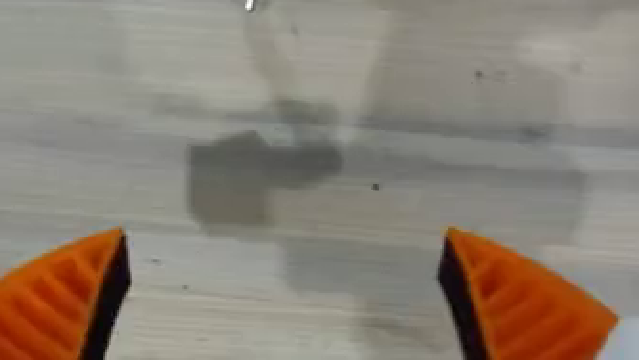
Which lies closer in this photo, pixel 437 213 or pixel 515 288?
pixel 515 288

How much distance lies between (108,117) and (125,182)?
3.3 centimetres

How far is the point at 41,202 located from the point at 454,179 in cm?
20.6

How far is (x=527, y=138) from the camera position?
341 millimetres

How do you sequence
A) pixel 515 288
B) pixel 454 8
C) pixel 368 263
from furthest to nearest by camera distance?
pixel 368 263 > pixel 454 8 > pixel 515 288

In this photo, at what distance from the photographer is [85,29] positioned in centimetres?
32.4

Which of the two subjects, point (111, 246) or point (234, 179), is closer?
point (111, 246)

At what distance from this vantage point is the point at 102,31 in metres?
0.325

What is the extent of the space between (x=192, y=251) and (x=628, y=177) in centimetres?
21.5

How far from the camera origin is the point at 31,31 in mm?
324

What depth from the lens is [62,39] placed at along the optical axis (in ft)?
1.066

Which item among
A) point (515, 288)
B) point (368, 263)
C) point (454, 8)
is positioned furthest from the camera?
point (368, 263)

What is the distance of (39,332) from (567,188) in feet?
0.895

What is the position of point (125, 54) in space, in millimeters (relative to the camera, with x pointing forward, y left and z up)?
(327, 92, 59)

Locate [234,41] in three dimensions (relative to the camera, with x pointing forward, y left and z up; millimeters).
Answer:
(327, 40, 65)

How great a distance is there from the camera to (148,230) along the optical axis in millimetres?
349

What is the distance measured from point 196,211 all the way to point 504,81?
6.29 inches

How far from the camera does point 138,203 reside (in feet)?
1.132

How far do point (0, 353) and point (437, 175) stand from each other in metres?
0.247

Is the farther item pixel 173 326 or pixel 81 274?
pixel 173 326

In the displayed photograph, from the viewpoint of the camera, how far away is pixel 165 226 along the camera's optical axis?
0.349 metres

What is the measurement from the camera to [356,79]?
0.333 m

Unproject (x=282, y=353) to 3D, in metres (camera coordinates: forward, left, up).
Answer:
(0.367, 0.020, -0.092)
